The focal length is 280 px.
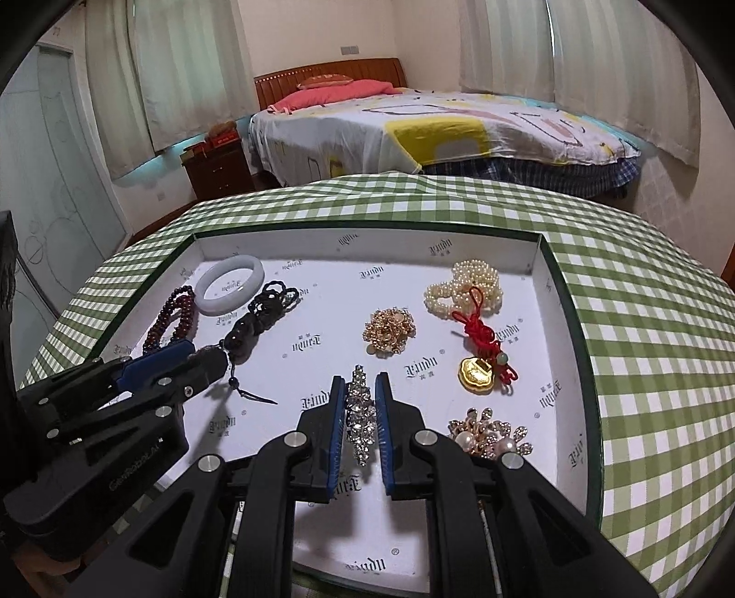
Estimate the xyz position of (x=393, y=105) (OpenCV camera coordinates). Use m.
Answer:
(0.100, -0.599, 0.636)

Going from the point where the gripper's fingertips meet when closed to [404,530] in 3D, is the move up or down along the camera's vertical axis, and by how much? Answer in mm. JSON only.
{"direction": "down", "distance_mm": 54}

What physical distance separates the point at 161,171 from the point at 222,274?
2336mm

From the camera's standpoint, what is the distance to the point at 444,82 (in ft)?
5.26

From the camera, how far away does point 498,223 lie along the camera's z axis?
0.770ft

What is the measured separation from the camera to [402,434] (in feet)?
0.26

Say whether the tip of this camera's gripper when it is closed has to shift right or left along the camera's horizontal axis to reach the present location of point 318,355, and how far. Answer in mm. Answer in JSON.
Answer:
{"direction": "left", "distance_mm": 25}

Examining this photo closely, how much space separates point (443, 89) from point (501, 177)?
2.00 metres

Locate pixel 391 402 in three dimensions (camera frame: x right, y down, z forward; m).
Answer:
(0.012, 0.031, 0.096)

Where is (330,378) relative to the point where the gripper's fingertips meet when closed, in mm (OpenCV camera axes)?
(-16, -2, 24)

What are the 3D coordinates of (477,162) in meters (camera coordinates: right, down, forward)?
(0.227, -0.292, 0.446)

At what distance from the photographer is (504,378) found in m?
0.13

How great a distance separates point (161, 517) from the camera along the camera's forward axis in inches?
1.57

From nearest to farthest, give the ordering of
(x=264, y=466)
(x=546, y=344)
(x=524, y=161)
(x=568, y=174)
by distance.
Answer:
(x=264, y=466), (x=546, y=344), (x=524, y=161), (x=568, y=174)

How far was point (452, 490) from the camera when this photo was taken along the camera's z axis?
0.179 ft

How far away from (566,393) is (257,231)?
25.9 cm

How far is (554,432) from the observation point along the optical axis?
107 mm

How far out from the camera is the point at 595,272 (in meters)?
0.18

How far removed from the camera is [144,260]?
0.33 metres

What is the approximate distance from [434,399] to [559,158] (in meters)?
0.78

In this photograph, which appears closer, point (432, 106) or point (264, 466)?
point (264, 466)

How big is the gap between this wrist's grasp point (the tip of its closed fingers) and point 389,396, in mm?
32

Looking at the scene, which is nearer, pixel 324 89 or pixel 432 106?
pixel 432 106

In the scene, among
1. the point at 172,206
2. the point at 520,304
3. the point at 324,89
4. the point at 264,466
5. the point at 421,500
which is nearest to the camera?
the point at 264,466

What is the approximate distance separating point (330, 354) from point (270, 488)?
111 mm

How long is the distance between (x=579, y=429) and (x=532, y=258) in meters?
0.13

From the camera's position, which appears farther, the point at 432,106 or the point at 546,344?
the point at 432,106
